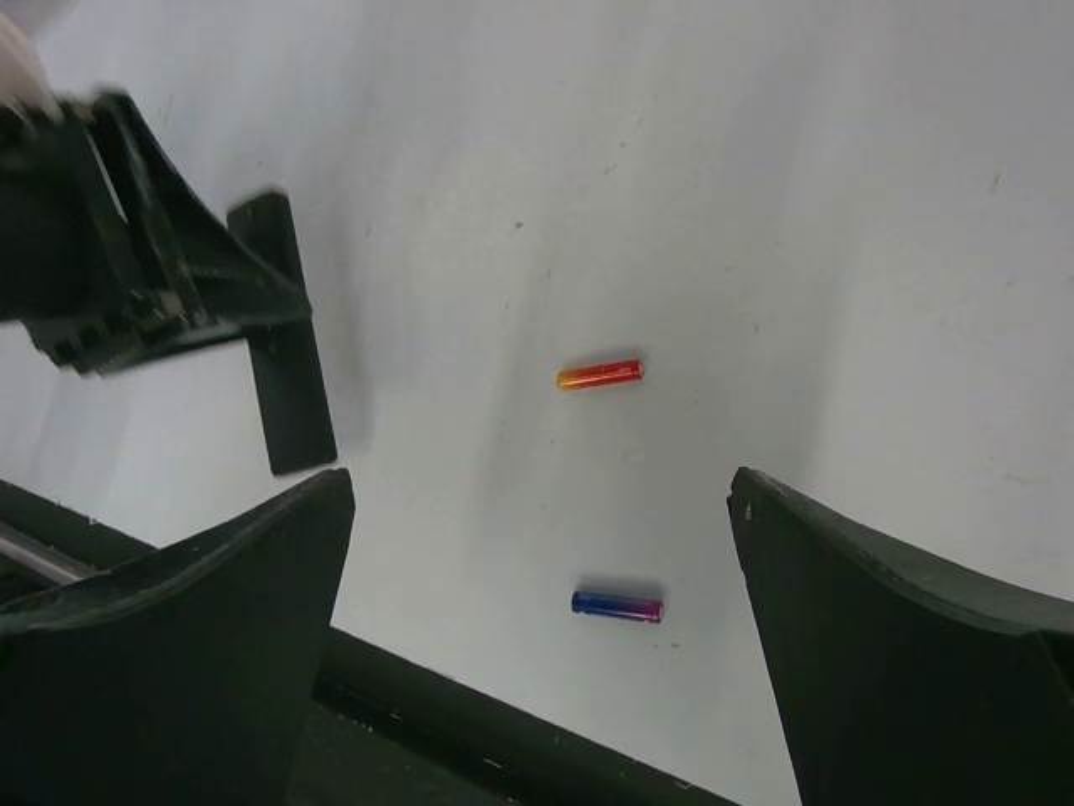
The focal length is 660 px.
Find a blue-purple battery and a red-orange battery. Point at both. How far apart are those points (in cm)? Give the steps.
Blue-purple battery: pixel (588, 603), depth ≈ 31.6 cm
Red-orange battery: pixel (625, 370), depth ≈ 32.5 cm
Offset across the image ≈ 11.4 cm
Depth offset = 32.5 - 31.6 = 0.9 cm
Total distance = √(offset across the image² + depth offset²) = √(11.4² + 0.9²) = 11.4 cm
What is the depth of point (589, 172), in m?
0.357
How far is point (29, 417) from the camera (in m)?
0.518
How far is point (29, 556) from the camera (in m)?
0.478
